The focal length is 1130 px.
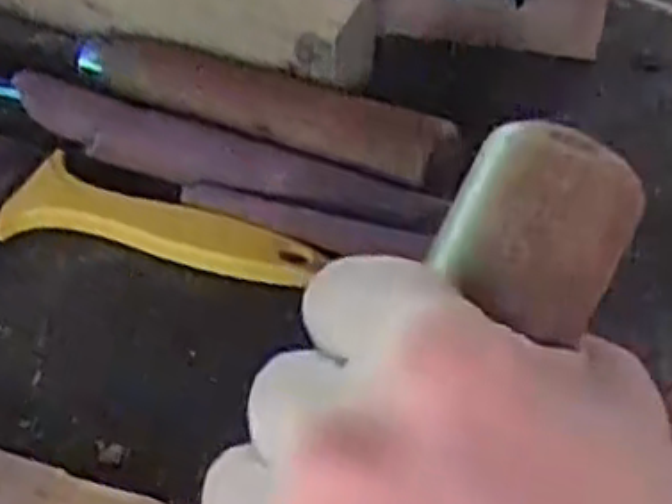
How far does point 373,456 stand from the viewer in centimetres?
16.4

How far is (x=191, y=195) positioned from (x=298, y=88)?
5.2cm

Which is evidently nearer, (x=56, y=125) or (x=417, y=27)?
(x=56, y=125)

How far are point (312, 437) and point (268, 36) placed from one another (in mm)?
259

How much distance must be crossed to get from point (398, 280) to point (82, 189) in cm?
22.3

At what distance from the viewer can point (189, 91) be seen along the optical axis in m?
0.401

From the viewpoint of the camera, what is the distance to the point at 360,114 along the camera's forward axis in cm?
38.4

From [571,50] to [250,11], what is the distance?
0.145m

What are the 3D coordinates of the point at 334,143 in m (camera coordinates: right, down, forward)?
(-0.001, -0.037, 0.382)

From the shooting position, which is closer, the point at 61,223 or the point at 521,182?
the point at 521,182

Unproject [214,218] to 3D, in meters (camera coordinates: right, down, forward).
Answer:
(-0.041, -0.011, 0.376)

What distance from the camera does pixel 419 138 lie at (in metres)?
0.380

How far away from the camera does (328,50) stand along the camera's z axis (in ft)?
1.282

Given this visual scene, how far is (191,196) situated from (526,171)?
0.200 meters

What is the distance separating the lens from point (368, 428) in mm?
165

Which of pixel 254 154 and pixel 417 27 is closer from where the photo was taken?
pixel 254 154

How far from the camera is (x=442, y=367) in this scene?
0.557 ft

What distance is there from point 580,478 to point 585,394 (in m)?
0.021

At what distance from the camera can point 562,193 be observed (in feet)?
0.664

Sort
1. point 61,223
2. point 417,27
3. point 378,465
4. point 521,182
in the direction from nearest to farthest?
point 378,465
point 521,182
point 61,223
point 417,27

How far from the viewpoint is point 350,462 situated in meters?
0.164

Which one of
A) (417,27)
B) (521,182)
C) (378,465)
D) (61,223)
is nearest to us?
(378,465)

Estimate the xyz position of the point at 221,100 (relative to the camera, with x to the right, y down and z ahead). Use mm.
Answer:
(-40, -53, 392)
